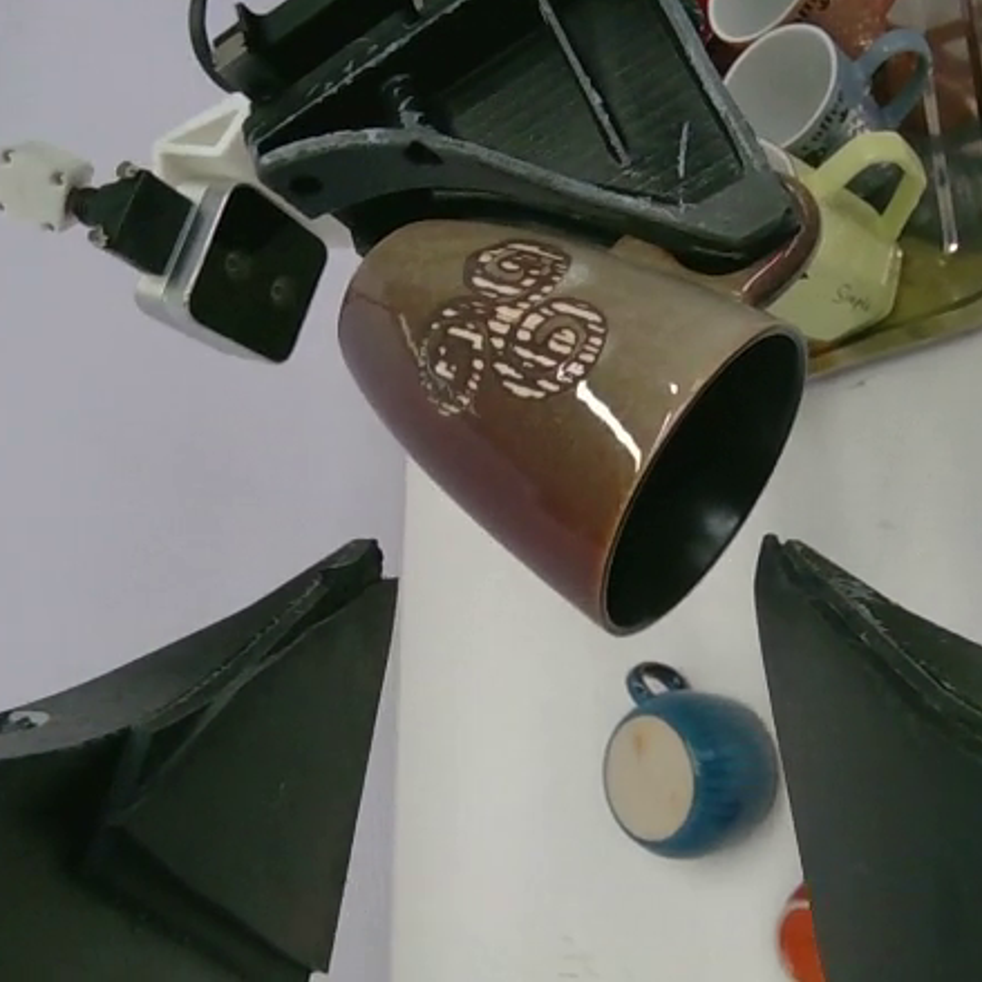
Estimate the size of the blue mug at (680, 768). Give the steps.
Actual size ~ 8.9 cm
Opposite edges: (611, 734), (768, 812)
Size in pixels = sqrt((768 - 611)**2 + (812 - 734)**2) = 175 px
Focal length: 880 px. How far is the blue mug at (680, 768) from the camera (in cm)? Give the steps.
Distance = focal length * actual size / size in pixels = 880 * 8.9 / 175 = 44.8 cm
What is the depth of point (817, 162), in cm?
42.2
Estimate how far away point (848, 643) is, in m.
0.10
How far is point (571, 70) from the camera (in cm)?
18.6
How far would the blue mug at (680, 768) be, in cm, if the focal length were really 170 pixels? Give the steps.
Distance = focal length * actual size / size in pixels = 170 * 8.9 / 175 = 8.6 cm
